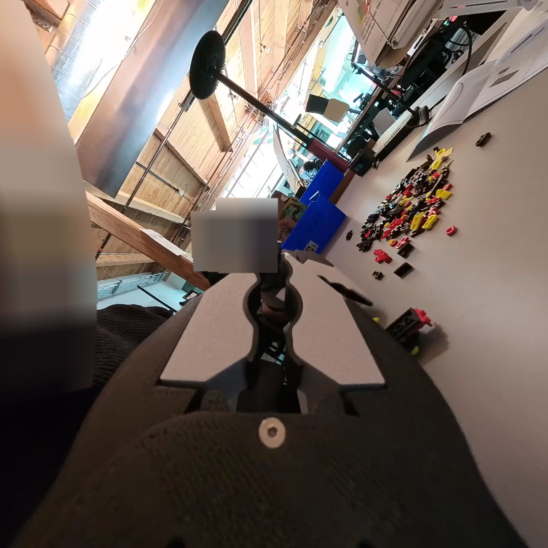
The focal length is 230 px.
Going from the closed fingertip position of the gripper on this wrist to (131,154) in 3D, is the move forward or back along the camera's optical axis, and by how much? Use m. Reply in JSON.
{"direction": "forward", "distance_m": 2.129}

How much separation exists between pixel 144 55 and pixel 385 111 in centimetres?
256.6

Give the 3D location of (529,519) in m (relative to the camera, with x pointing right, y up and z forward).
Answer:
(0.093, -0.089, 0.084)

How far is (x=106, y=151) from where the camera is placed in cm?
217.5

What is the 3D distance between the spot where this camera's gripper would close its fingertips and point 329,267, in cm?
14.8

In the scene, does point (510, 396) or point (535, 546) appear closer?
point (535, 546)

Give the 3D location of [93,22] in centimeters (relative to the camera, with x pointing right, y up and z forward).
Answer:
(-124.5, 173.5, 158.3)

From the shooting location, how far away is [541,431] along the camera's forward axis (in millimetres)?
93

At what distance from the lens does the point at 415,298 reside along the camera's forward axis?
7.97 inches

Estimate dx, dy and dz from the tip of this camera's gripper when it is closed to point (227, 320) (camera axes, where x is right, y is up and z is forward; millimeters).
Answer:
(-17, -31, -69)

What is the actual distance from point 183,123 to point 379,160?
15.375 feet

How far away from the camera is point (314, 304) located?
0.301 ft

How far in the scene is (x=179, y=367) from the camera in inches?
2.65

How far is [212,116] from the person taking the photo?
494.0 centimetres

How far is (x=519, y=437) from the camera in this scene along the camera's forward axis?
3.86 inches

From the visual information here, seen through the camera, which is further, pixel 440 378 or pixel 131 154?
pixel 131 154

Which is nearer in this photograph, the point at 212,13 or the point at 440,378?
the point at 440,378

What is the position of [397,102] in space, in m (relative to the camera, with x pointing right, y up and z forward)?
(1.329, 1.838, 2.470)

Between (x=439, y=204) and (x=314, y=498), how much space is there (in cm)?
29.6

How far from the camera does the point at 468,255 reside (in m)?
0.18

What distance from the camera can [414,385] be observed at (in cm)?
6.4

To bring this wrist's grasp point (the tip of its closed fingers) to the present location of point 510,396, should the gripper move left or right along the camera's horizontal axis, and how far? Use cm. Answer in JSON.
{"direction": "right", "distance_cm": 11.2}

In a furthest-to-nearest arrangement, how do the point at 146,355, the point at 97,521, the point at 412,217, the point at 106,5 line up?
the point at 106,5
the point at 412,217
the point at 146,355
the point at 97,521

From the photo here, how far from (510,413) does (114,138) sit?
2.96 meters

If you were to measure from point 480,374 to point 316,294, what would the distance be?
0.11 m

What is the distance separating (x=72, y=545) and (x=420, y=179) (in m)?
0.41

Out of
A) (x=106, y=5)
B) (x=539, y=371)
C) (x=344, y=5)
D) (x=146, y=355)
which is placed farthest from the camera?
(x=106, y=5)
